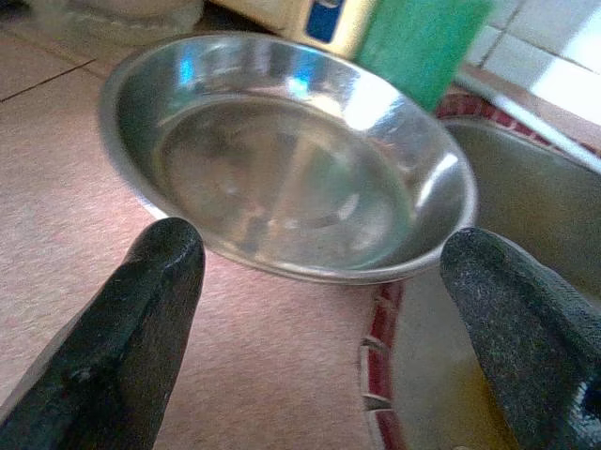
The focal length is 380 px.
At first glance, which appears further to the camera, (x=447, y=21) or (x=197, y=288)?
(x=447, y=21)

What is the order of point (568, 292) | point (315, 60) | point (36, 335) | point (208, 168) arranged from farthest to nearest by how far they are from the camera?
point (315, 60) → point (208, 168) → point (36, 335) → point (568, 292)

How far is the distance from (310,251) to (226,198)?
4.5cm

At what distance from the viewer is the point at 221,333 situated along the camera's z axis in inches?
5.20

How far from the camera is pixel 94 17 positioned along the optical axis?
198mm

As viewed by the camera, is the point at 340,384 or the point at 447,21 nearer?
the point at 340,384

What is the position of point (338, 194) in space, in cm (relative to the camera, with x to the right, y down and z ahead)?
(1.7, -1.7, 19.5)

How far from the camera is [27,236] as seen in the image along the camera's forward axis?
0.440 ft

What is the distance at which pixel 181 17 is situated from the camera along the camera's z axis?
214mm

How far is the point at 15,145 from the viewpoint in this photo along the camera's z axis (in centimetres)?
15.8

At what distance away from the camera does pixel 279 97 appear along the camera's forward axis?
225mm

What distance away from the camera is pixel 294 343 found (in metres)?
0.14

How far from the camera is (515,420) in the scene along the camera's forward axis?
7.2cm

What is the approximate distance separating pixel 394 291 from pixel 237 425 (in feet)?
0.29

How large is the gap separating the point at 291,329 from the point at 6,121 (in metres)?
0.15

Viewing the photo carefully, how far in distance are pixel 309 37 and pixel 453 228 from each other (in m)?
0.14

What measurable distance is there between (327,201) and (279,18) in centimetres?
11.7

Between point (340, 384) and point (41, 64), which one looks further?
point (41, 64)

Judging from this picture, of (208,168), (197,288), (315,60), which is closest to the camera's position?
(197,288)

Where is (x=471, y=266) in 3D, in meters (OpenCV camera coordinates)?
(0.039, 0.009, 0.090)

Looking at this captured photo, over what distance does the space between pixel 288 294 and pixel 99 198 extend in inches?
3.38

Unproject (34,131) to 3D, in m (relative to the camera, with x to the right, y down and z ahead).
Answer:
(-0.119, -0.042, 0.165)

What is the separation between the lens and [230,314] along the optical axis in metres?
0.14
